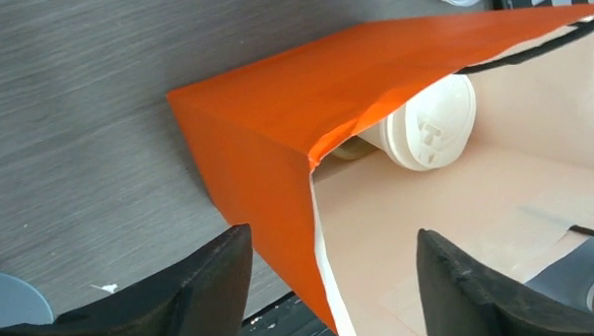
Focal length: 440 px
For this image, determine the depth of the spot at pixel [334, 112].
Options: 0.108m | 0.069m | 0.044m | 0.170m
0.170m

Depth of the spot at pixel [54, 292] from the viewer?
Options: 0.627m | 0.372m
0.372m

Compute the depth of the spot at pixel [251, 45] in camera coordinates.
Options: 0.040m | 0.398m | 0.185m | 0.086m
0.398m

Tell me if the spot at pixel [559, 219] is nearer to the camera than 0.5m.
Options: Yes | No
Yes

What distance separates the spot at pixel [235, 142] from the camera?
Options: 0.115m | 0.228m
0.228m

If I'm looking through this camera, how far away is the spot at pixel [467, 92]?
Options: 0.335m | 0.502m | 0.223m
0.335m

Distance from camera to the spot at pixel [131, 86]: does it exceed 0.2m?
Options: Yes | No
Yes

